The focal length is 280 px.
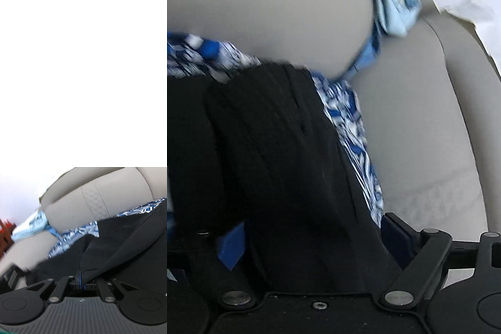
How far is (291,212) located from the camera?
140 mm

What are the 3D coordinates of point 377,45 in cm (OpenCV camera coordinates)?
(8.5, -23.0, 48.9)

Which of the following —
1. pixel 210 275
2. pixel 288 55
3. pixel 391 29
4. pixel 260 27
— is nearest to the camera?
pixel 210 275

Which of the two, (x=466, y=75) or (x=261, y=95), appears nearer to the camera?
(x=261, y=95)

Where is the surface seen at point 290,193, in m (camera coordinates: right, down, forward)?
(-0.022, 0.014, 0.140)

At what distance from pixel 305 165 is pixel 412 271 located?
0.085 meters

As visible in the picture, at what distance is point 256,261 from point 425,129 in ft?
1.525

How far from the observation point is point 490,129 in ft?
1.768

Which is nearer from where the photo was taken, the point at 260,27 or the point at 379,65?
the point at 260,27

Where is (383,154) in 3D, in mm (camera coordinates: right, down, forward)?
(95, -24, 534)

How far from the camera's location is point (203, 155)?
0.442ft

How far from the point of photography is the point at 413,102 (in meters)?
0.519

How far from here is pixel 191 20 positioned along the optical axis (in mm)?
138

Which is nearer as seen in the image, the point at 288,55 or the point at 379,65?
the point at 288,55

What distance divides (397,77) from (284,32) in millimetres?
330

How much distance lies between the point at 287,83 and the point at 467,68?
504 mm

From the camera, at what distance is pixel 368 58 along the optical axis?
1.604 ft

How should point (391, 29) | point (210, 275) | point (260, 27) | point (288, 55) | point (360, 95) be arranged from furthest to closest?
point (360, 95) → point (391, 29) → point (288, 55) → point (260, 27) → point (210, 275)

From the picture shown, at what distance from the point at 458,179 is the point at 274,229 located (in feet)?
1.613

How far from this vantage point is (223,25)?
0.549ft

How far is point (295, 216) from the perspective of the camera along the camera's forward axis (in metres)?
0.140

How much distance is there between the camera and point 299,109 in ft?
0.548

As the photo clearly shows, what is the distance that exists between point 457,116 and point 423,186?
167 millimetres
